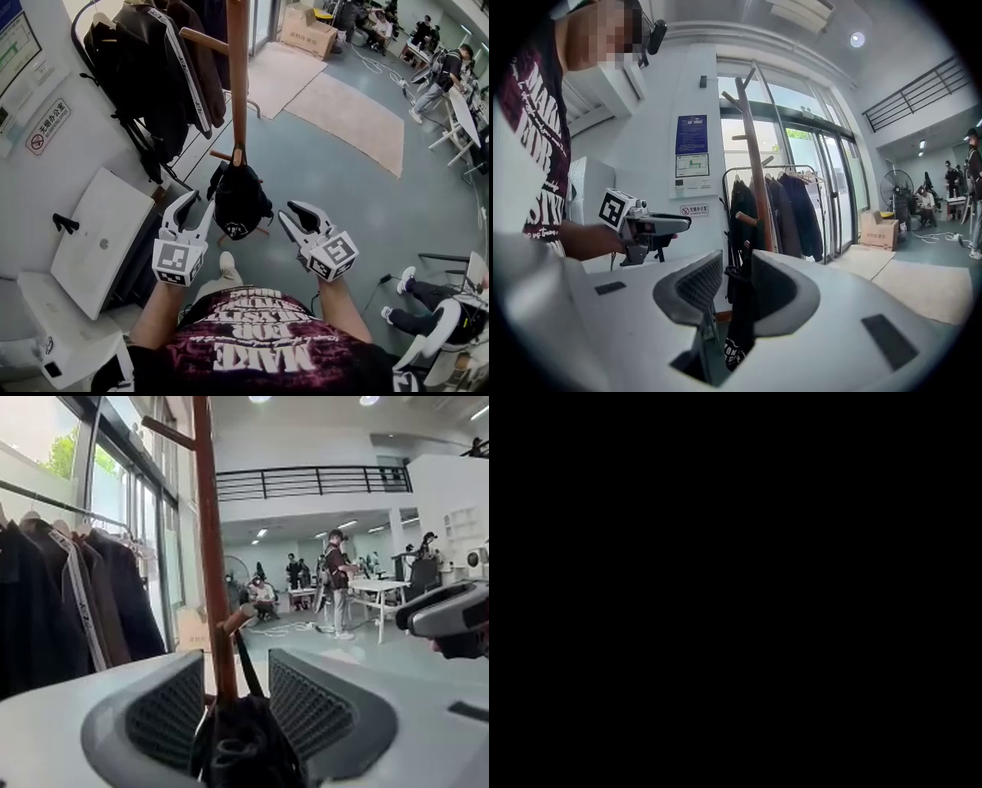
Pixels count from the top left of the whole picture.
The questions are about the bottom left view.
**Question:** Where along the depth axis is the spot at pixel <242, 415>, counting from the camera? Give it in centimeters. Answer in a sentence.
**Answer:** The camera is separated from the spot at pixel <242, 415> by 447.4 cm.

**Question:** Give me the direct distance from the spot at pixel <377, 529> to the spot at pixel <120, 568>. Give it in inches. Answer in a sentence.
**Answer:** The distance from the spot at pixel <377, 529> to the spot at pixel <120, 568> is 268.5 in.

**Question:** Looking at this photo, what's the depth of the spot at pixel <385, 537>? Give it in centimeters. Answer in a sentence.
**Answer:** The z-distance from the camera to the spot at pixel <385, 537> is 560.0 cm.

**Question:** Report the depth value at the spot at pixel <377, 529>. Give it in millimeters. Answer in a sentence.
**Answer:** The range from the camera to the spot at pixel <377, 529> is 5626 mm.

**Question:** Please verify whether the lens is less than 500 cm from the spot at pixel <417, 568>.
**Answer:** yes

